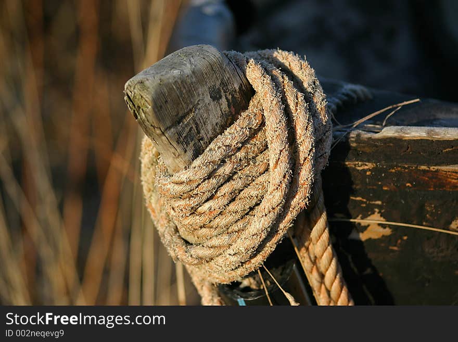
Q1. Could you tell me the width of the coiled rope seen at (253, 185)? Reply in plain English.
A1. I'd estimate 186 millimeters.

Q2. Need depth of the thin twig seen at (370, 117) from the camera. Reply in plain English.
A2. About 864 millimeters.

